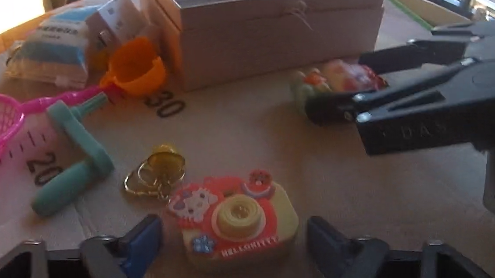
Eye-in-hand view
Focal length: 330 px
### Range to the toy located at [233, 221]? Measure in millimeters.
The depth is 138 mm.

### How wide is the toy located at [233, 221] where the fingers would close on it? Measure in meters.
0.051 m or so.

